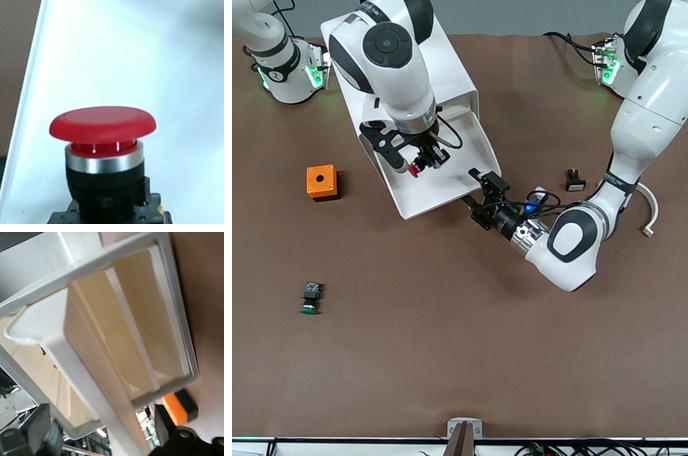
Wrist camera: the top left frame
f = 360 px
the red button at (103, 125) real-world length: 4 cm
